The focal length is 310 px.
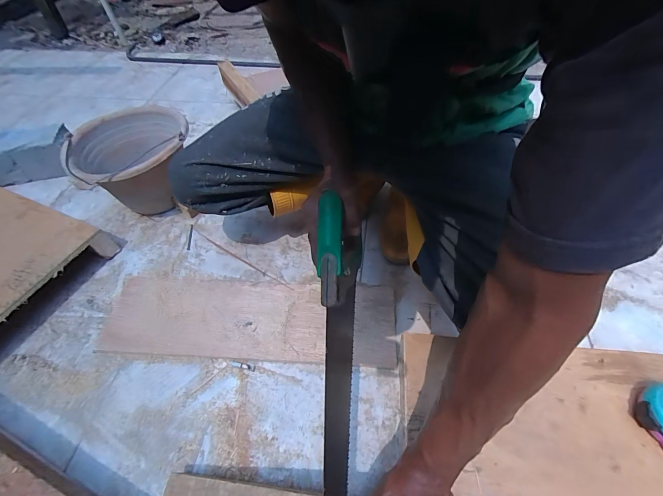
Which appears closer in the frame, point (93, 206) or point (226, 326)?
point (226, 326)

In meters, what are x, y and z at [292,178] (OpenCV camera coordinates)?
(-0.065, -0.117, 0.519)

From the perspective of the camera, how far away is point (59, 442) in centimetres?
46.6

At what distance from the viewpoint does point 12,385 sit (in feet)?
1.724

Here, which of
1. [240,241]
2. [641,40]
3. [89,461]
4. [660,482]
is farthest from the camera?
[240,241]

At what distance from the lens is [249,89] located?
2.864 ft

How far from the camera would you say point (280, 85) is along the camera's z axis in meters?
1.199

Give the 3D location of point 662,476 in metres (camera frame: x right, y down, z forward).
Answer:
(0.390, 0.269, 0.362)

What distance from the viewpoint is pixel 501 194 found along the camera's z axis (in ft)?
1.296

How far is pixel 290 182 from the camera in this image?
529 mm

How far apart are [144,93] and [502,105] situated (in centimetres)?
125.6

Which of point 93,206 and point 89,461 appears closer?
point 89,461

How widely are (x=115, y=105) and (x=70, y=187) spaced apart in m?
0.453

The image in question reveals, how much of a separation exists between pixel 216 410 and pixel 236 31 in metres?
1.817

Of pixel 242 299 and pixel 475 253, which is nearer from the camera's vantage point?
pixel 475 253

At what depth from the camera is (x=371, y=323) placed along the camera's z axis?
552 mm

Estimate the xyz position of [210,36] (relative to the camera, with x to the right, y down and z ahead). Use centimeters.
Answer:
(-61.0, -107.0, 155.4)

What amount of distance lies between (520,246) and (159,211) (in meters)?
0.792

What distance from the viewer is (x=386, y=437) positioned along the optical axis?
0.460 meters

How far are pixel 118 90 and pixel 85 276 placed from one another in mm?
871

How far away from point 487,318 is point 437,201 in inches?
7.93

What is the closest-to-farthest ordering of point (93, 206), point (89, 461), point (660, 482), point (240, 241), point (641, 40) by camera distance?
point (641, 40) → point (660, 482) → point (89, 461) → point (240, 241) → point (93, 206)

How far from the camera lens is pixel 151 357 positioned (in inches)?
21.54
